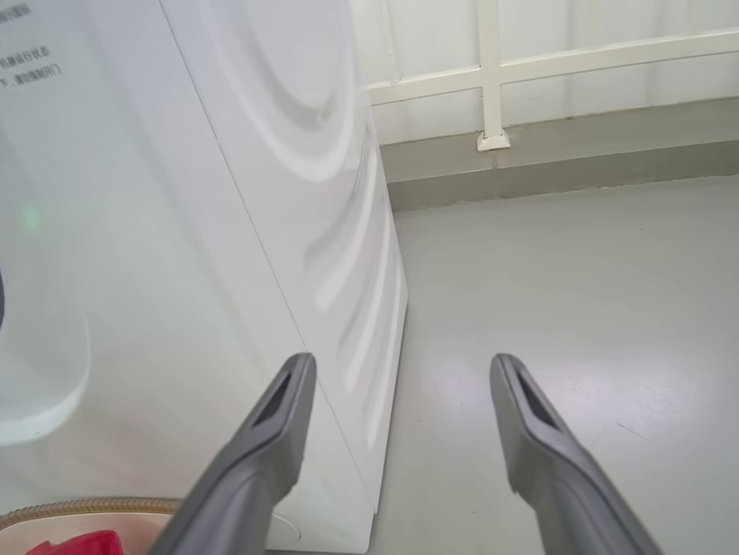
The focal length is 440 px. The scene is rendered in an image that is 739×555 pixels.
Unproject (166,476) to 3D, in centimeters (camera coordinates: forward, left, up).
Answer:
(38.3, 18.2, -17.7)

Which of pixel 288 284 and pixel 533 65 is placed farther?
pixel 533 65

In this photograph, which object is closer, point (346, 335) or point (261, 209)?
point (261, 209)

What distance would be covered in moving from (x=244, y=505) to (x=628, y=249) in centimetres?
91.2

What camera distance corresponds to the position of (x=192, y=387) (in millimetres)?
298

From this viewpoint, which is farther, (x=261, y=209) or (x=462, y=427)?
(x=462, y=427)

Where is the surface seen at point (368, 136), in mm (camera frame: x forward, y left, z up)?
(615, 1, 186)

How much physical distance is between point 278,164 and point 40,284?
17.1 cm

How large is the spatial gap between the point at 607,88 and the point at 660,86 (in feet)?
0.426

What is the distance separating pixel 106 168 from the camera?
209mm

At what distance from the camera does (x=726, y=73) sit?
107.9 cm

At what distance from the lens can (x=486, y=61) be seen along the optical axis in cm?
107.2

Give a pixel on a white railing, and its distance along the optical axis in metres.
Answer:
(625, 47), 1.020 metres

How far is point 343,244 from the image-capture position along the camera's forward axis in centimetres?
45.6

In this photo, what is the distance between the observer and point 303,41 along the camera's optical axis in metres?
0.395

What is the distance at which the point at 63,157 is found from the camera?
8.20 inches

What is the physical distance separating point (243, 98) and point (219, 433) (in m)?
0.235

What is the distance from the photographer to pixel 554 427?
8.4cm
